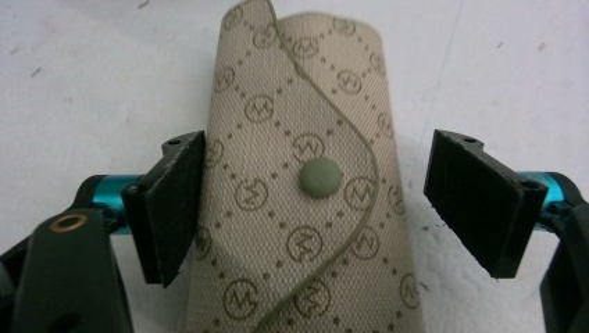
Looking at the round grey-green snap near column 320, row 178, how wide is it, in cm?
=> 1.2 cm
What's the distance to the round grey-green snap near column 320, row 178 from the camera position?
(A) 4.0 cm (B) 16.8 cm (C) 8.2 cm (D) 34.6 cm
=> C
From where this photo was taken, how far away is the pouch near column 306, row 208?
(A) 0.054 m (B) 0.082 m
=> B
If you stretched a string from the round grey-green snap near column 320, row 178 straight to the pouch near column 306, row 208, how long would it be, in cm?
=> 0.9 cm
